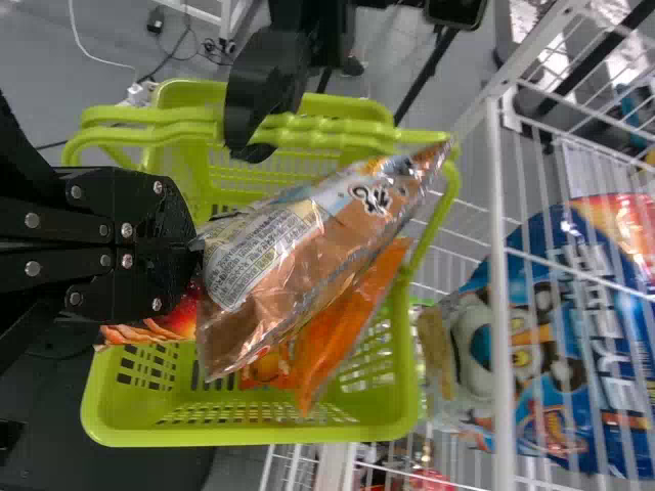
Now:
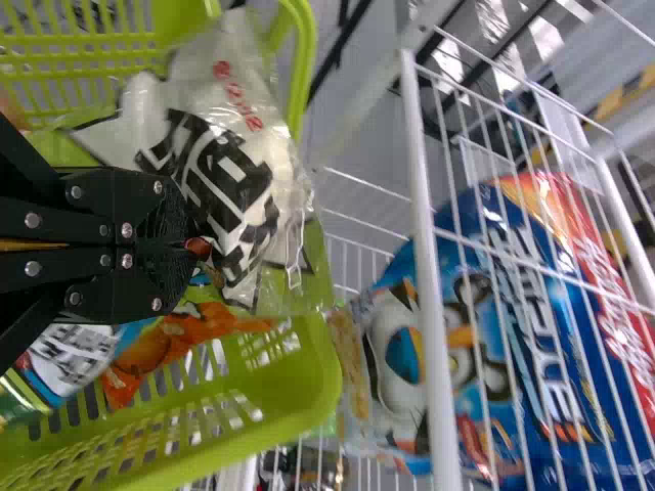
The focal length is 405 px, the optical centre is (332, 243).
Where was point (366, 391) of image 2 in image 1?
[452, 376]
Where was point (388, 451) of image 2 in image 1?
[469, 426]
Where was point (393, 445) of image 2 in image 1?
[474, 422]
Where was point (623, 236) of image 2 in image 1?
out of view
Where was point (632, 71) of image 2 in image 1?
out of view
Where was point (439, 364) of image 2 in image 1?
[501, 346]
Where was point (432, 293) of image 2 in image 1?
[499, 296]
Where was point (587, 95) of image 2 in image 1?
out of view
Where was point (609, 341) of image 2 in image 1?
out of view
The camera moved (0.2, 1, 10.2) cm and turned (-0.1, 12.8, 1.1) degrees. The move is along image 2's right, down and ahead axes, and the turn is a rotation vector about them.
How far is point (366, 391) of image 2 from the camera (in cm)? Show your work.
Same point in image 1: (452, 376)
Lens distortion: small
With the camera's turn undone = (452, 376) rotated by (0.1, -12.8, -1.1) degrees = (361, 369)
Parallax in y = 369 - 391 = -22 px
Pixels from centre = 369 - 243 = 126 px
Depth = (focal length * move down - pixels from centre * move ahead) / parallax = (405 * 1 - 126 * 10.2) / (-22) = (405 - 1285.2) / (-22) = -880.2 / (-22) = 40.0 cm
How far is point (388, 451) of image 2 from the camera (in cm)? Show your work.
Same point in image 1: (469, 426)
Lens distortion: small
With the camera's turn undone = (469, 426) rotated by (0.1, -12.8, -1.1) degrees = (377, 415)
Parallax in y = 415 - 451 = -36 px
Pixels from centre = 415 - 243 = 172 px
Depth = (focal length * move down - pixels from centre * move ahead) / parallax = (405 * 1 - 172 * 10.2) / (-36) = (405 - 1754.4) / (-36) = -1349.4 / (-36) = 37.5 cm
